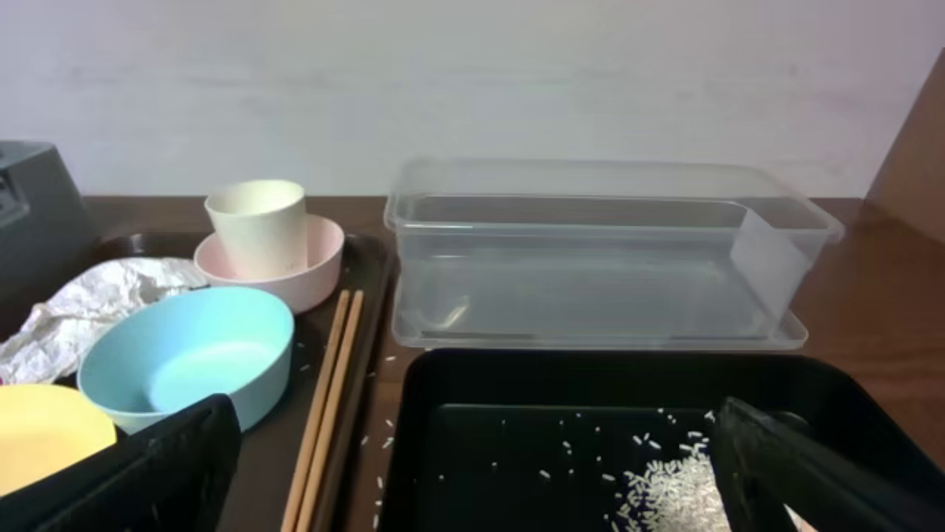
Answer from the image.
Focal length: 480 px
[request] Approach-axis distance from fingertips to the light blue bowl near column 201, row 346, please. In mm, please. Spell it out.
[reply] Two hundred fourteen millimetres
